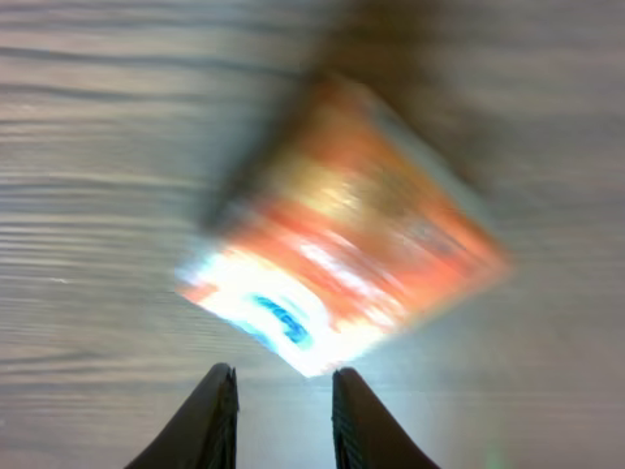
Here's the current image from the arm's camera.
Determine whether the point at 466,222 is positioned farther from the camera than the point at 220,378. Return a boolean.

true

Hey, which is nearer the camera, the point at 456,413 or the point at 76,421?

the point at 456,413

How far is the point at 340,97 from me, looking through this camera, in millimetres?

~105 millimeters

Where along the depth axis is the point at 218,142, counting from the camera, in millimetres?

~115 millimeters

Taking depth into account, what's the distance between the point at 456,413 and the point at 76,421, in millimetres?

~206 millimeters

